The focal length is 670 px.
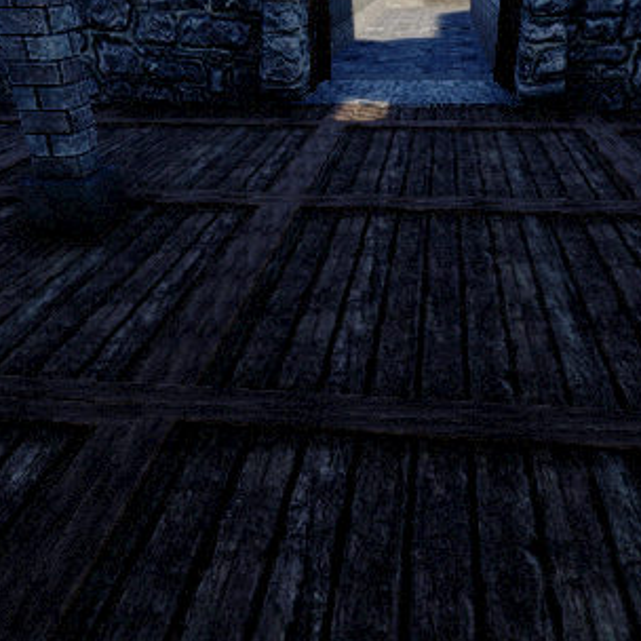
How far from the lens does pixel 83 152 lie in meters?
4.93

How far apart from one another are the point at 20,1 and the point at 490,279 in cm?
339

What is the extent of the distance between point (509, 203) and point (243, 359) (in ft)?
9.65

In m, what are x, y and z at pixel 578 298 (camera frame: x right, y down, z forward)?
(1.51, -0.11, 3.89)

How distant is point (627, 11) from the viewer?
27.2ft

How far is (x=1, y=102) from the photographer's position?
397 inches

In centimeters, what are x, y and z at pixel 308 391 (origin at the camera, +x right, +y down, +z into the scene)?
(-5, 34, 311)

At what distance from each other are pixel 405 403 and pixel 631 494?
0.97 m

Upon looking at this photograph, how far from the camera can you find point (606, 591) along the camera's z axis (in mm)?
2017

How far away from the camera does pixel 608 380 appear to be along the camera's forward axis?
10.2 feet

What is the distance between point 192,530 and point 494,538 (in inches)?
41.2

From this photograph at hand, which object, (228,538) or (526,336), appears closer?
(228,538)

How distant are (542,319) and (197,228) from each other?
2.67 m

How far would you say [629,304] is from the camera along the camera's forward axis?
379 centimetres

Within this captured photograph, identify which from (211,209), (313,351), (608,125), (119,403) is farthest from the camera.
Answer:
(608,125)

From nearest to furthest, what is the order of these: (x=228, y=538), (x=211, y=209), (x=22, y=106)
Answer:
(x=228, y=538), (x=22, y=106), (x=211, y=209)

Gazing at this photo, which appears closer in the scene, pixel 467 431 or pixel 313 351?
pixel 467 431

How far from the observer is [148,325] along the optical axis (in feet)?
12.3

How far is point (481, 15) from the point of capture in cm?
1575

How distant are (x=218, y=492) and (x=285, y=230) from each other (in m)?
2.78

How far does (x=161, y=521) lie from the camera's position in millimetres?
2381

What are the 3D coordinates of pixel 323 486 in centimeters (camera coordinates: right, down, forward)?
(2, 64, 252)

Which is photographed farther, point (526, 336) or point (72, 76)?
point (72, 76)
